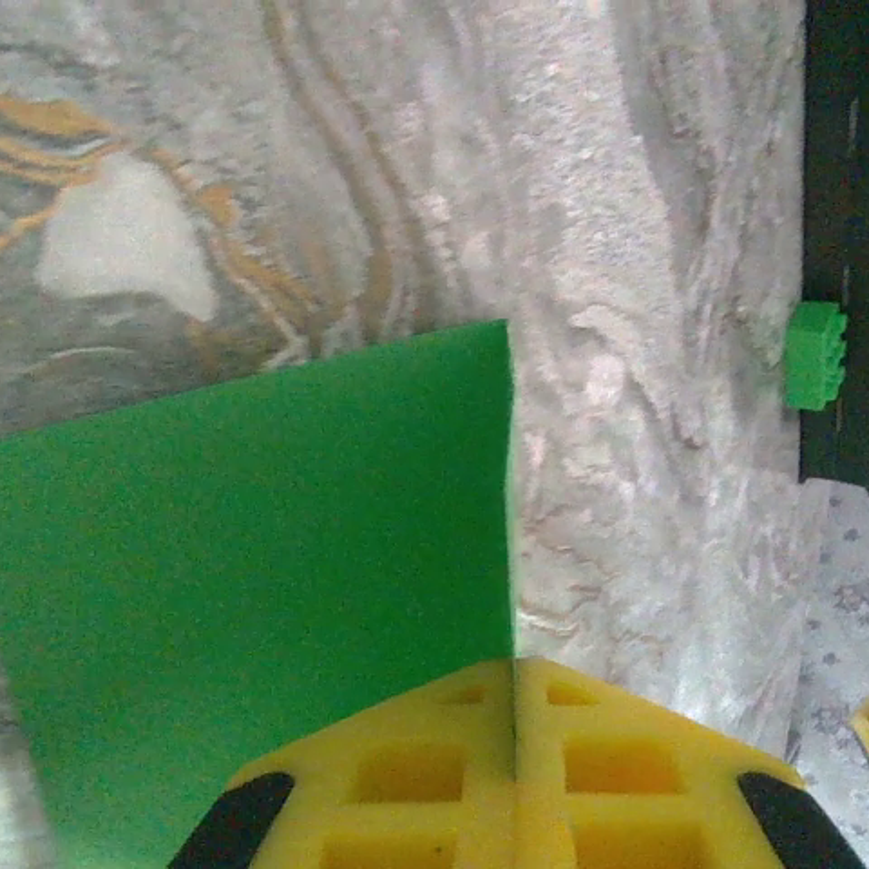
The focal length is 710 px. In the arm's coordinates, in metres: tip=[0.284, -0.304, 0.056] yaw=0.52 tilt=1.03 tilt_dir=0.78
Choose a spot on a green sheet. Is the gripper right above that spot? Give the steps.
Green sheet: at (229, 565)
Spot straight below the gripper: (306, 627)
Error right in the image ≈ -0.012 m
Error up in the image ≈ 0.015 m
Image right, in the arm's axes = (cos(yaw), sin(yaw)) = (cos(0.52), sin(0.52)) = (0.868, 0.497)
Image up, in the arm's axes = (-sin(yaw), cos(yaw)) = (-0.497, 0.868)
Move = error right · image right + error up · image up = -0.012 · (0.868, 0.497) + 0.015 · (-0.497, 0.868) = (-0.018, 0.007) m
New position = tip + move = (0.284, -0.304) + (-0.018, 0.007) = (0.266, -0.297) m
Length of the move = √((-0.018)² + 0.007²) = 0.019 m
Lined up (within 0.02 m)? 0.019 < 0.02, so yes
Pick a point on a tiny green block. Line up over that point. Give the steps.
Tiny green block: at (815, 348)
Spot straight below the gripper: (306, 627)
Error right in the image ≈ 0.317 m
Error up in the image ≈ 0.017 m
Image right, in the arm's axes = (cos(yaw), sin(yaw)) = (cos(0.52), sin(0.52)) = (0.868, 0.497)
Image up, in the arm's axes = (-sin(yaw), cos(yaw)) = (-0.497, 0.868)
Move = error right · image right + error up · image up = 0.317 · (0.868, 0.497) + 0.017 · (-0.497, 0.868) = (0.267, 0.172) m
New position = tip + move = (0.284, -0.304) + (0.267, 0.172) = (0.551, -0.132) m
Length of the move = √(0.267² + 0.172²) = 0.318 m
Lined up before moving (within 0.02 m)? 0.318 ≥ 0.02, so no
